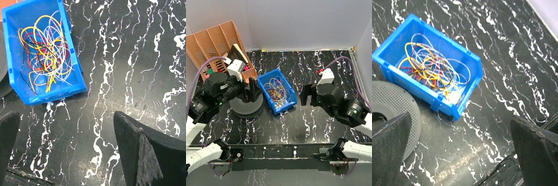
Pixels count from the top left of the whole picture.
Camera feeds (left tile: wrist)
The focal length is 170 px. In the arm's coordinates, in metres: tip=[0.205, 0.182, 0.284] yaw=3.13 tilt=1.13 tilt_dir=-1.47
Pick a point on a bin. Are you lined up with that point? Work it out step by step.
Bin: pixel (55, 92)
Going straight down, the gripper lands at: (95, 128)
Gap right in the picture: about -0.085 m
Gap up in the picture: about 0.082 m
Picture right, in the arm's axes = (cos(yaw), sin(yaw)) = (cos(3.13), sin(3.13)) = (-1.000, 0.012)
Picture up, in the arm's axes = (-sin(yaw), cos(yaw)) = (-0.012, -1.000)
Move = gap right * picture right + gap up * picture up = -0.085 * (-1.000, 0.012) + 0.082 * (-0.012, -1.000) = (0.084, -0.083) m
Goal = tip + move = (0.205, 0.182) + (0.084, -0.083) = (0.289, 0.099) m
Length of the move = sqrt(0.084^2 + (-0.083)^2) = 0.118 m
Lined up (within 0.02 m)? 0.118 >= 0.02, so no
